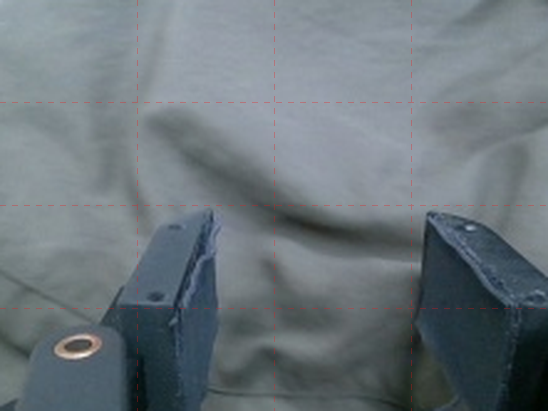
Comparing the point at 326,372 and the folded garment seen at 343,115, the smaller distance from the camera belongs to the point at 326,372.
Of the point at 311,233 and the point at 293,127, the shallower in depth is the point at 311,233.
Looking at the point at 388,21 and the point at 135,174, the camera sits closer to the point at 135,174.
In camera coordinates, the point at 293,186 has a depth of 14.6 centimetres.
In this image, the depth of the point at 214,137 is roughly 15.4 centimetres.
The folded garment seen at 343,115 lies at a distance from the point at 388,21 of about 5.1 centimetres.
